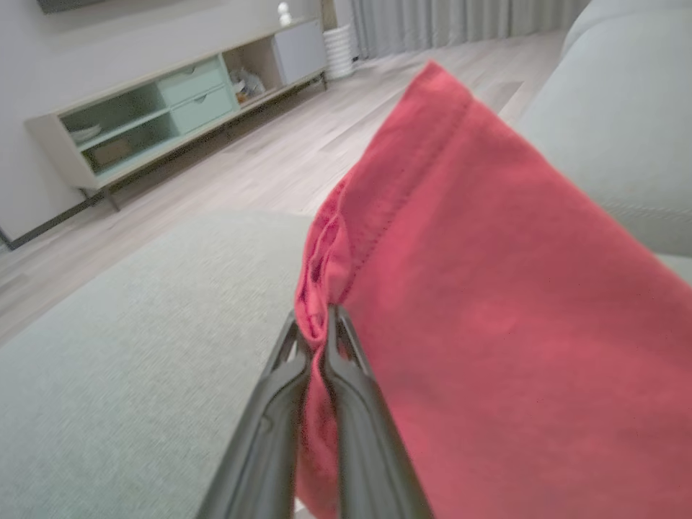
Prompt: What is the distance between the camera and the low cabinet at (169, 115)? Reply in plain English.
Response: It's 1.86 metres away.

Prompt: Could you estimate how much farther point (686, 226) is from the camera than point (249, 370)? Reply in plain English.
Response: 0.13 metres more distance.

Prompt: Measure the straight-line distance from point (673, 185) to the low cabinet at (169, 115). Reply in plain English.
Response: Best guess: 2.06 metres.

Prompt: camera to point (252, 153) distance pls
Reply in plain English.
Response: Roughly 1.97 metres.

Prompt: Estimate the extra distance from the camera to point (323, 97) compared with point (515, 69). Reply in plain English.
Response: Point (323, 97) is 0.53 metres farther back.

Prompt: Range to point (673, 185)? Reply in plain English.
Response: Close to 0.38 metres.

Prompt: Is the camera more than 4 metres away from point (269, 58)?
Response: No

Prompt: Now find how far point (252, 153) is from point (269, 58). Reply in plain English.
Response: Looks like 0.84 metres.

